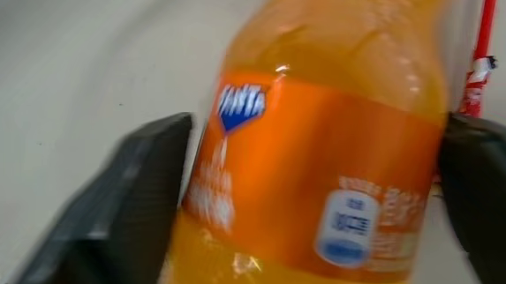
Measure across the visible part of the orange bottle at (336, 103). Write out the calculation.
Physical span: about 5.3 cm
Opposite edges: (220, 77), (442, 127)
Apparent span = sqrt((442 - 220)^2 + (127 - 77)^2) = 228 px
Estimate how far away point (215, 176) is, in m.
0.07
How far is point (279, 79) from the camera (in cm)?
7.3
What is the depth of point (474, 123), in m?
0.08
